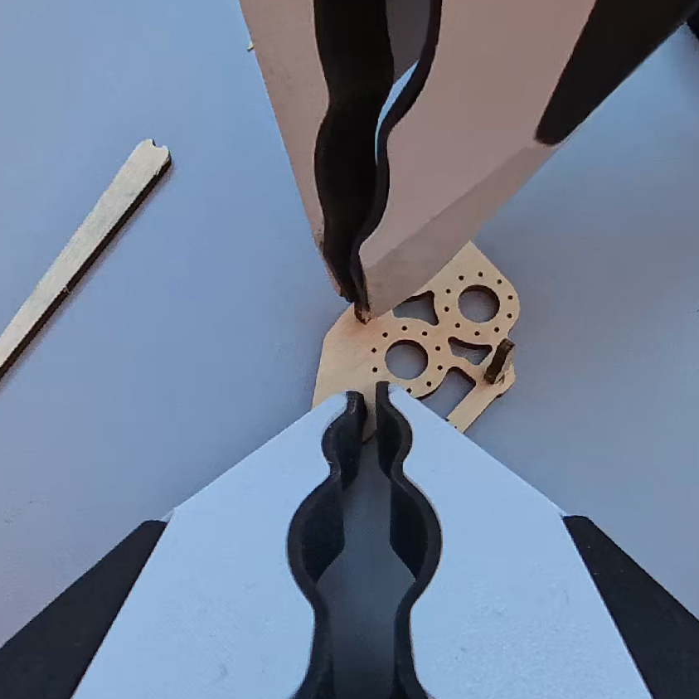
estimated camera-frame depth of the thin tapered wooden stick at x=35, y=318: 0.163m.
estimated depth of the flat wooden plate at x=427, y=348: 0.161m.
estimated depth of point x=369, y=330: 0.163m.
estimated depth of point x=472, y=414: 0.154m.
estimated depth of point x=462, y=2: 0.094m.
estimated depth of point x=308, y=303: 0.169m.
